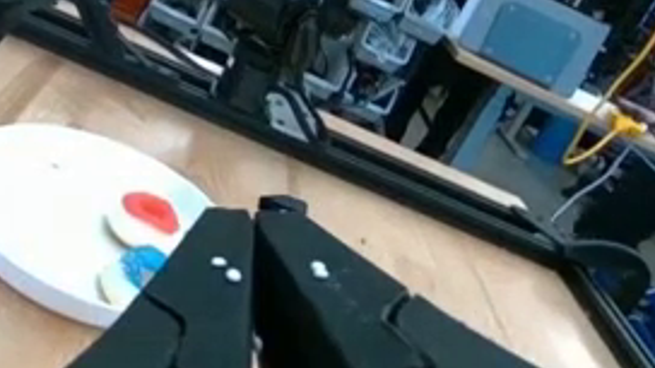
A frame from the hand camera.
Input: From the camera, how far is the spot at 555,241, in centimetres? Answer in a sentence.
Output: I'd say 84.8 centimetres.
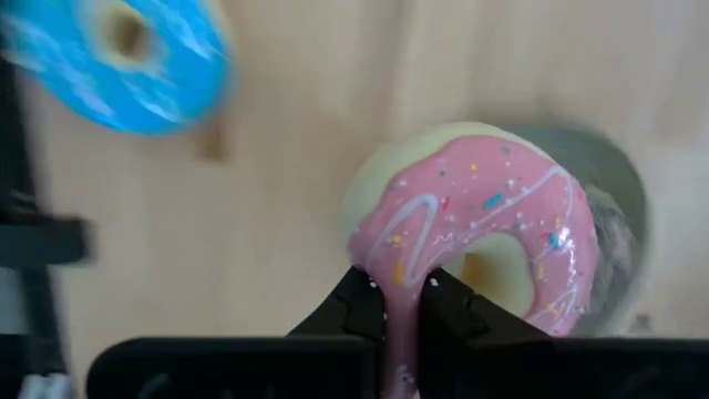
Input: From the camera, how far is the spot at 274,175, in centimetres? Answer in a sentence.
Output: I'd say 21.1 centimetres.
